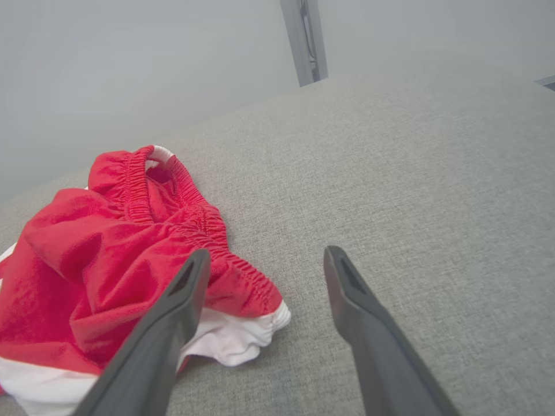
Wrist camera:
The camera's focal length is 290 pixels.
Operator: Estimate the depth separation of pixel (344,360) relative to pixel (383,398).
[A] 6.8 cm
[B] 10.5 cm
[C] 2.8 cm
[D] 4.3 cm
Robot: A
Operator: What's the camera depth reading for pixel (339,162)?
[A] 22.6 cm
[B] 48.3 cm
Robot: A
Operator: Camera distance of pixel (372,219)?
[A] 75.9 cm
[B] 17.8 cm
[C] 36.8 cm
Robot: B
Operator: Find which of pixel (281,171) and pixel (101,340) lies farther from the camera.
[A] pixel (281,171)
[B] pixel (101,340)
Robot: A
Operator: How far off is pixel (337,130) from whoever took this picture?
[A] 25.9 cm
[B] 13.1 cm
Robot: A
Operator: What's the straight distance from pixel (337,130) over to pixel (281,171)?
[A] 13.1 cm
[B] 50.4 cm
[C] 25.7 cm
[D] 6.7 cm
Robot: D
